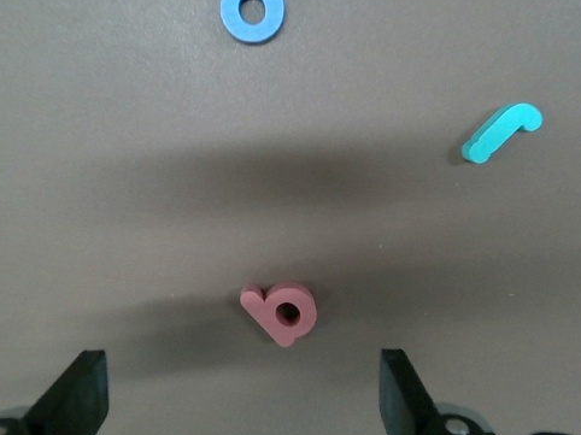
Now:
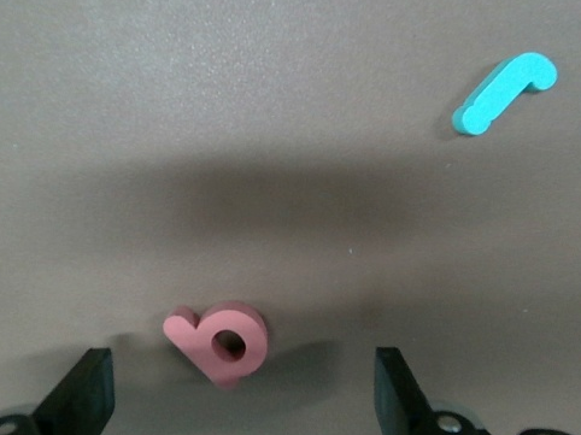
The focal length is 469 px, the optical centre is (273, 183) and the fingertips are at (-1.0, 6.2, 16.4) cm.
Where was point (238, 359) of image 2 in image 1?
[294, 324]
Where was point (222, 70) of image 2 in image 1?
[290, 109]
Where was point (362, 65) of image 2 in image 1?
[395, 108]
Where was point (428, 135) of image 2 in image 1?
[443, 161]
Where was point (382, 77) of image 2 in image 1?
[410, 117]
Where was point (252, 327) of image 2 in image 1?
[306, 300]
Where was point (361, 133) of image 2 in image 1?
[392, 155]
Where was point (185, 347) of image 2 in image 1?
[255, 315]
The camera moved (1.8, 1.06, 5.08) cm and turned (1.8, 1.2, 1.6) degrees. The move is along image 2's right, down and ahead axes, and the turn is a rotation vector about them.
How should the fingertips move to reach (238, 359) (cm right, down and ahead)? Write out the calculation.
Same point in image 1: (294, 324)
Lens distortion: small
Corrected for the turn = (294, 324) rotated by (-1.8, -1.2, -1.6) degrees = (288, 340)
Parallax in x = 288 - 238 = 50 px
Pixels from centre = 288 - 273 = 15 px
Depth = (focal length * move right - pixels from centre * move ahead) / parallax = (469 * 1.8 - 15 * 5.08) / 50 = (844.2 - 76.2) / 50 = 768 / 50 = 15.4 cm
Right of the camera = (x - centre x) * depth / focal length = (238 - 273) * 15.4 / 469 = -1.1 cm
Down from the camera = (y - centre y) * depth / focal length = (359 - 183) * 15.4 / 469 = 5.8 cm
Offset = (right, down, depth) - fingertips = (-1.1, 5.8, 15.4) - (-1.0, 6.2, 16.4) = (-0.1, -0.4, -1.0) cm
Would the fingertips close on that exact spot? yes
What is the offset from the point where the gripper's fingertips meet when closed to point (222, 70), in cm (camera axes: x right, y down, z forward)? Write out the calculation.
Same point in image 1: (290, 109)
Lens distortion: small
Corrected for the turn = (290, 109) rotated by (-1.8, -1.2, -1.6) degrees = (278, 124)
Parallax in x = 278 - 222 = 56 px
Pixels from centre = 278 - 273 = 5 px
Depth = (focal length * move right - pixels from centre * move ahead) / parallax = (469 * 1.8 - 5 * 5.08) / 56 = (844.2 - 25.4) / 56 = 818.8 / 56 = 14.6 cm
Right of the camera = (x - centre x) * depth / focal length = (222 - 273) * 14.6 / 469 = -1.6 cm
Down from the camera = (y - centre y) * depth / focal length = (70 - 183) * 14.6 / 469 = -3.5 cm
Offset = (right, down, depth) - fingertips = (-1.6, -3.5, 14.6) - (-1.0, 6.2, 16.4) = (-0.6, -9.7, -1.8) cm
Would the fingertips close on that exact spot? no
